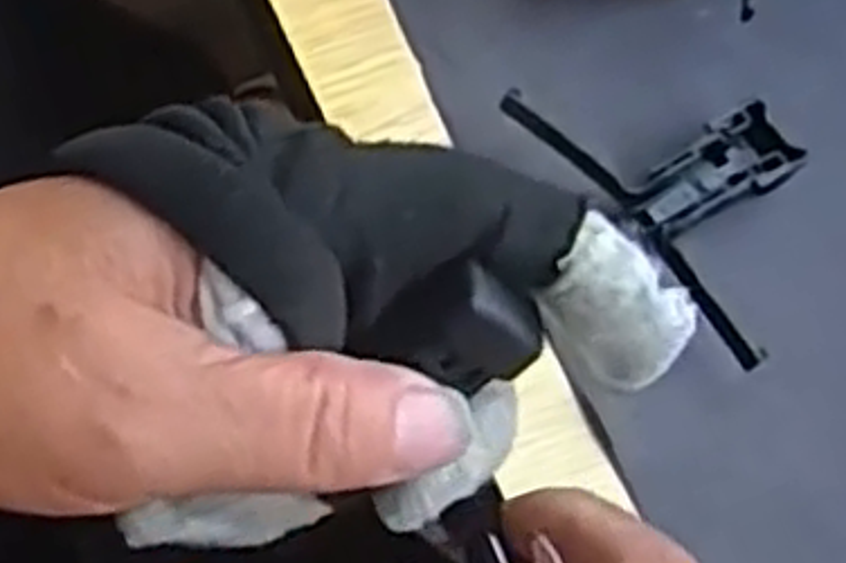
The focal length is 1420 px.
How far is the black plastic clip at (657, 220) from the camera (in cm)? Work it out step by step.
Opposite edges: (509, 89), (763, 361)
Real size ≈ 9.0 cm
Size in the image = √((763 - 509)² + (361 - 89)²) = 372 px
Depth = focal length · real size / size in the image = 1420 · 9.0 / 372 = 34.4 cm
